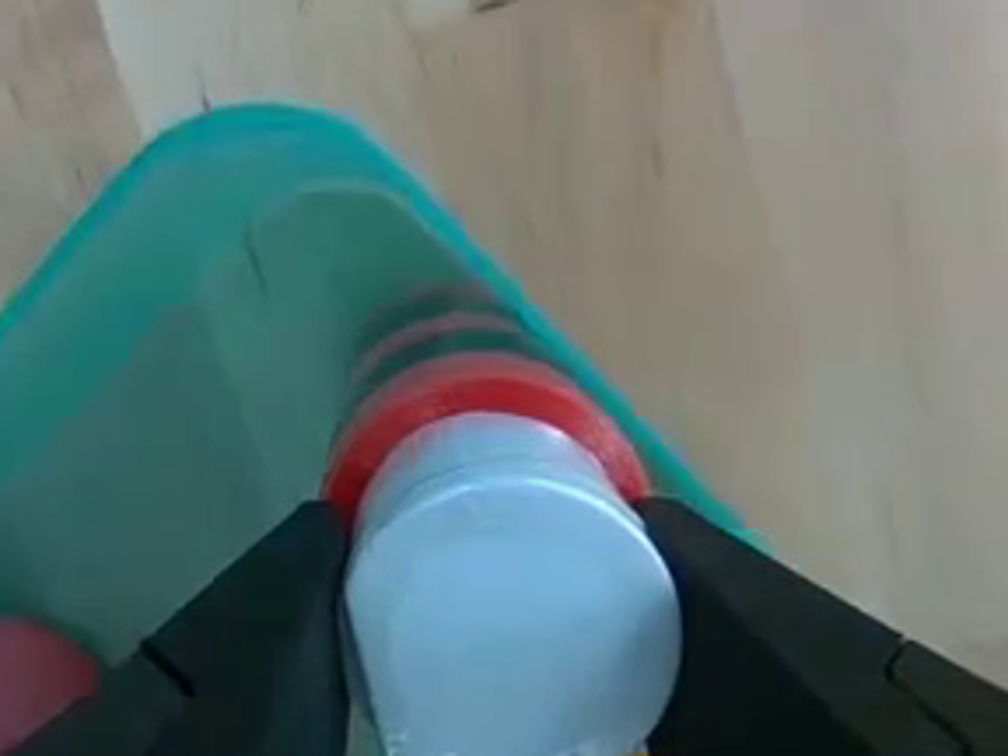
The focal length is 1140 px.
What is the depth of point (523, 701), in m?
0.088
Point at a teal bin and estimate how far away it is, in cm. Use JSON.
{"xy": [110, 449], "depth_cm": 19.3}
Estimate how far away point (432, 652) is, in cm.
8.8
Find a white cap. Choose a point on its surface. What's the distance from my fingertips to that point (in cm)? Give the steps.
Where the fingertips would meet: pixel (514, 557), depth ≈ 10.9 cm
White cap: pixel (516, 617), depth ≈ 8.7 cm
Forward = object depth − fingertip depth = 8.7 − 10.9 = -2.2 cm
Right of the fingertips ≈ -0.2 cm
Down from the fingertips ≈ 0.1 cm
Distance = √(forward² + right² + down²) = √((-2.2)² + (-0.2)² + 0.1²) = 2.2 cm
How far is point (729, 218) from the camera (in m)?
0.177
